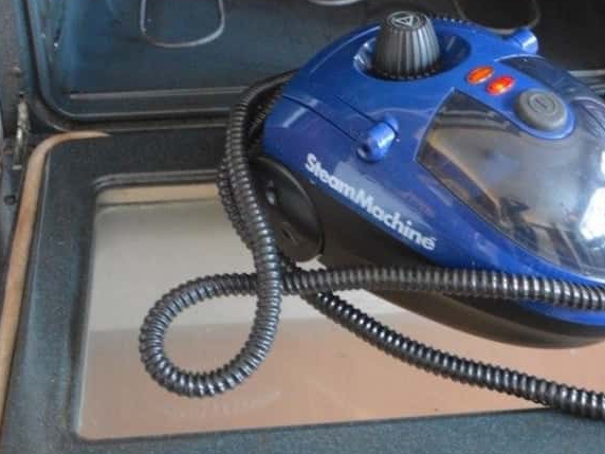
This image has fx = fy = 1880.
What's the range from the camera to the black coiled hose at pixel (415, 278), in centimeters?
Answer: Estimated at 135.0 cm.
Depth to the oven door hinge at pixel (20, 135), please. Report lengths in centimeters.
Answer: Roughly 154.4 cm from the viewpoint.
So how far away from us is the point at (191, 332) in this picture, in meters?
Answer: 1.415 m.
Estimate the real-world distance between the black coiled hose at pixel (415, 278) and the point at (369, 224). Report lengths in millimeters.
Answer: Roughly 64 mm in a straight line.
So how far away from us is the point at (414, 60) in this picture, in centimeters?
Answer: I'd say 141.1 cm.
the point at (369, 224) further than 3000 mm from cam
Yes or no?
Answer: No.
